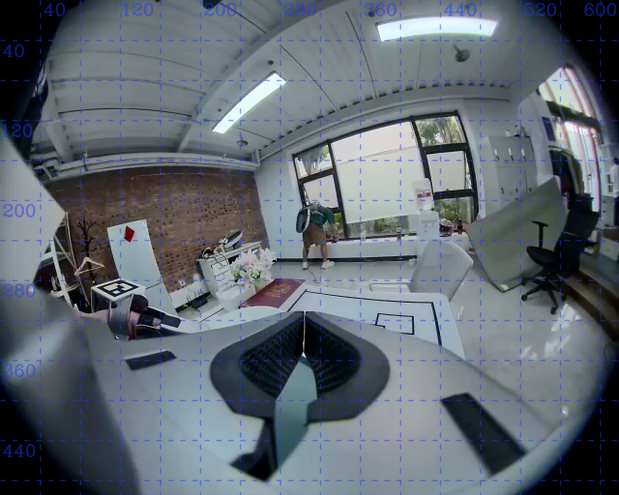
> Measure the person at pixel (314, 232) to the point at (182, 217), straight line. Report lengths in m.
roughly 2.51 m
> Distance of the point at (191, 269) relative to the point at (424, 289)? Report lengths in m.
roughly 3.21 m
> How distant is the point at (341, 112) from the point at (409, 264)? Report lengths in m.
roughly 2.98 m
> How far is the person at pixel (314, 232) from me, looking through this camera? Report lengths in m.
roughly 2.74 m
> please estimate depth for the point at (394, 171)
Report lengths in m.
roughly 2.30 m
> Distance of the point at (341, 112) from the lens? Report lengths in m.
roughly 2.10 m
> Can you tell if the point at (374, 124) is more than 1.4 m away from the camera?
yes
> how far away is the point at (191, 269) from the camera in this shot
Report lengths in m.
roughly 2.24 m
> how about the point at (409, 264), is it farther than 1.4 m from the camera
yes
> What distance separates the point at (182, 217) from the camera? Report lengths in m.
roughly 2.16 m
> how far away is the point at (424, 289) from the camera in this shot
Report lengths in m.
roughly 0.62 m
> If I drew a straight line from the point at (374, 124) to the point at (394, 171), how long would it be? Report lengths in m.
roughly 1.01 m
